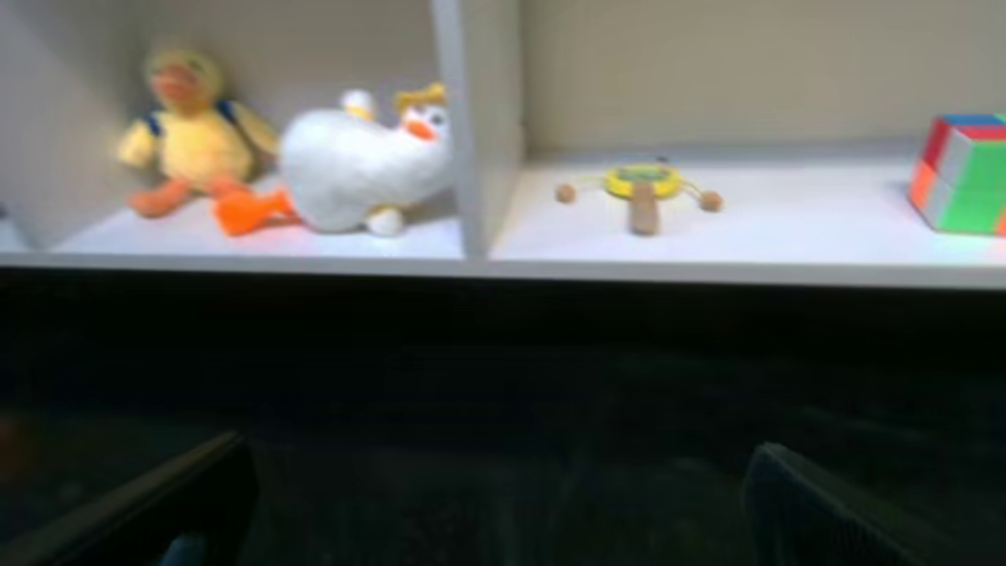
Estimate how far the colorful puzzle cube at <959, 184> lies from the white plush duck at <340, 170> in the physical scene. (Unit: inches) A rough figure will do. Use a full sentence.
Between the white plush duck at <340, 170> and the colorful puzzle cube at <959, 184>, the distance is 13 inches.
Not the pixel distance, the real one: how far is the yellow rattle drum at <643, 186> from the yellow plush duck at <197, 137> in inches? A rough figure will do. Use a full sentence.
Measured point to point, the yellow rattle drum at <643, 186> and the yellow plush duck at <197, 137> are 13 inches apart.
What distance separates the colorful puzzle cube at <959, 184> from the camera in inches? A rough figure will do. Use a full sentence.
Judging by eye, the colorful puzzle cube at <959, 184> is 10 inches from the camera.
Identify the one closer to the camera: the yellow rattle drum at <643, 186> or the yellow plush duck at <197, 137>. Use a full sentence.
From the camera's viewpoint, the closer of the yellow rattle drum at <643, 186> and the yellow plush duck at <197, 137> is the yellow rattle drum.
